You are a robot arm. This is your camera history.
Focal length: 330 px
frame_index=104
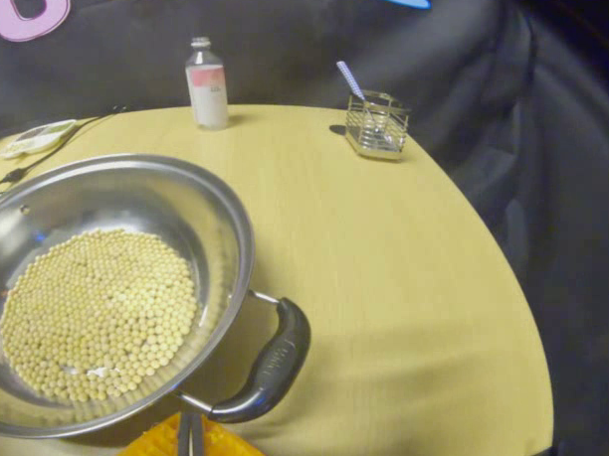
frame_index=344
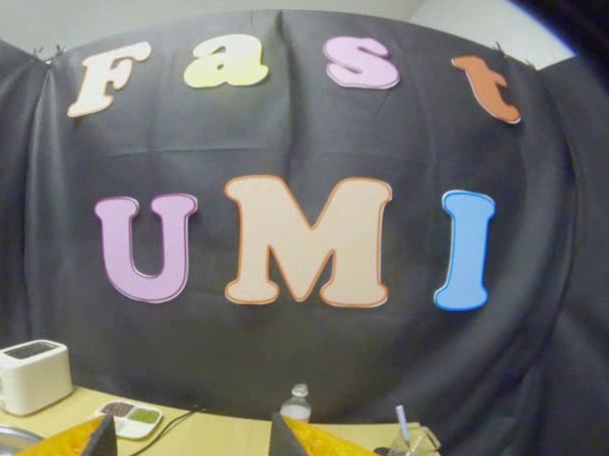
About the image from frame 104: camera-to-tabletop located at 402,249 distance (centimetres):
33.2
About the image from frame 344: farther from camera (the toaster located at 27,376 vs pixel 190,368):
pixel 190,368
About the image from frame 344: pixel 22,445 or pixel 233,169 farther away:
pixel 233,169
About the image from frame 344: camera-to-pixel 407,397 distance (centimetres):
69.9
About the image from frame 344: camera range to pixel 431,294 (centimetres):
70.2
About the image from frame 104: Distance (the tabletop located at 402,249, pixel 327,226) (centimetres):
8.5
